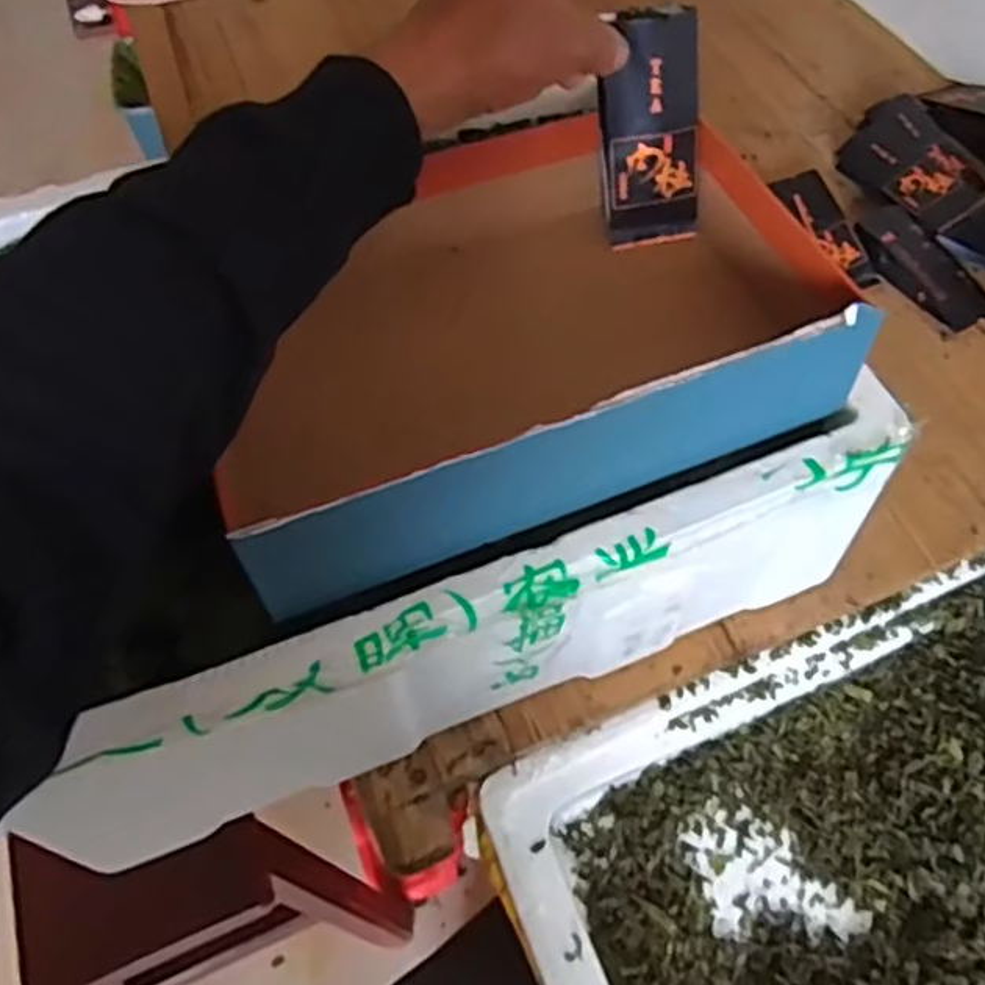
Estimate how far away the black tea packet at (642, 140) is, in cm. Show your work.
Endpoints: (648, 7), (648, 242)
Physical span ≈ 13.4 cm
Span in pixels = 242 - 7 = 235 px
Focal length ≈ 900 px
Depth = focal length · physical span / span in pixels = 900 · 13.4 / 235 = 51.3 cm
